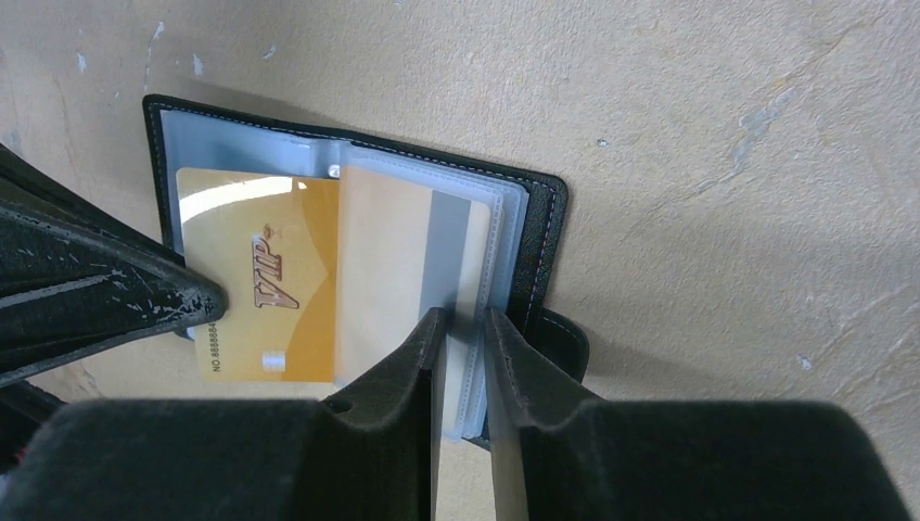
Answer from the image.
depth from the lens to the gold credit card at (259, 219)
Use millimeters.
156 mm
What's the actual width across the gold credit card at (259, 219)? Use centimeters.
4.6 cm
